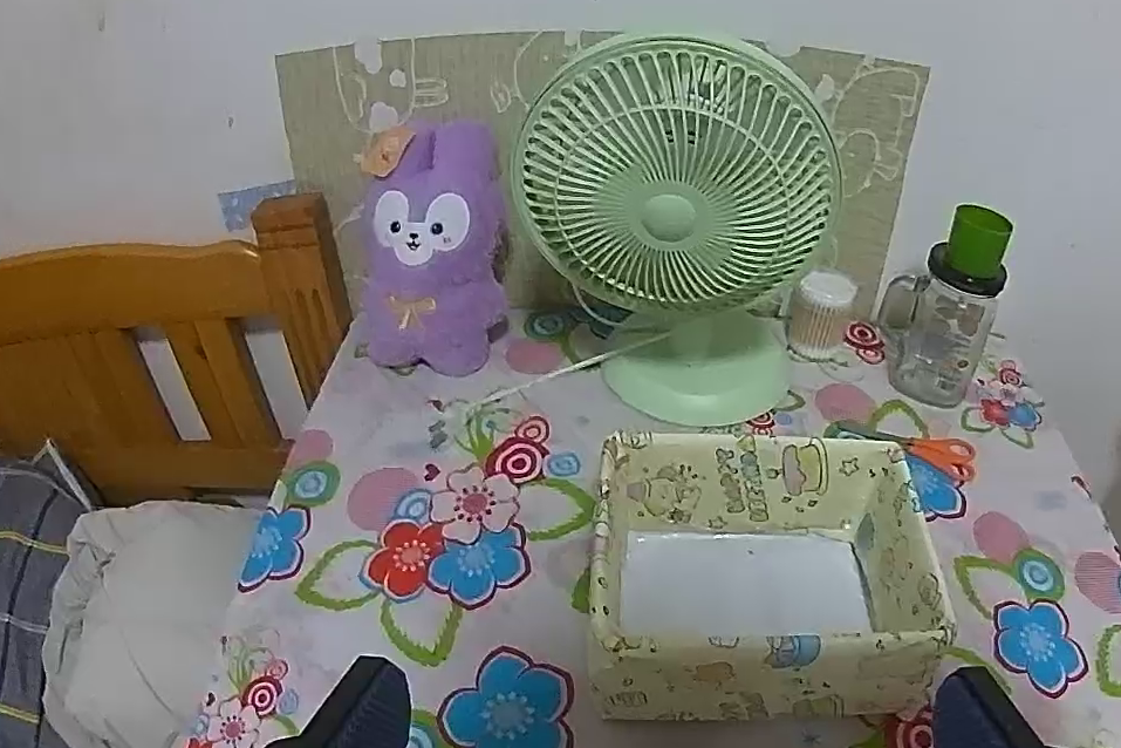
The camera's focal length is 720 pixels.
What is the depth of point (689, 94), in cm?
38.2
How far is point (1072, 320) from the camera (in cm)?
76.7
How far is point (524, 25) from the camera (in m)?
0.523
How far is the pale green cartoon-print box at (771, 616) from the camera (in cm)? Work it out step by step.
Real span ≈ 17.6 cm
Edges: (771, 437), (771, 714)
Span in pixels = 714 - 437 = 277 px
Depth = focal length × real span / span in pixels = 720 × 17.6 / 277 = 45.7 cm
